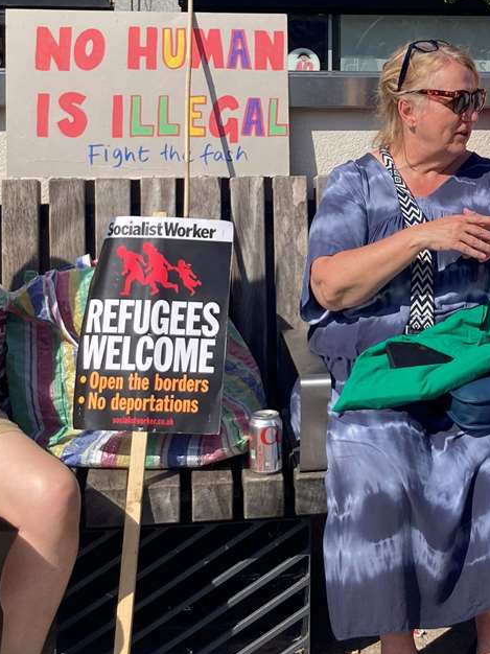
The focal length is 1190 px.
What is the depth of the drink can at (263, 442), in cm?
303.5
